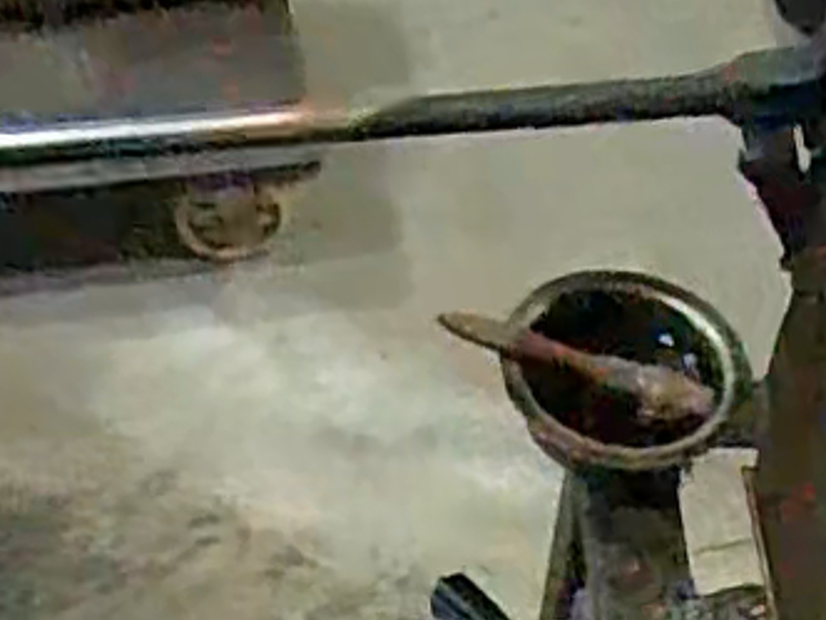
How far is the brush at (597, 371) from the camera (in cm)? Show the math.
Opposite edges: (441, 328), (714, 409)
Actual size across the line of sight ~ 15.2 cm
Size in pixels = sqrt((714 - 441)**2 + (409 - 328)**2) = 285 px
Focal length ~ 1390 px
Distance = focal length * actual size / size in pixels = 1390 * 15.2 / 285 = 74.1 cm
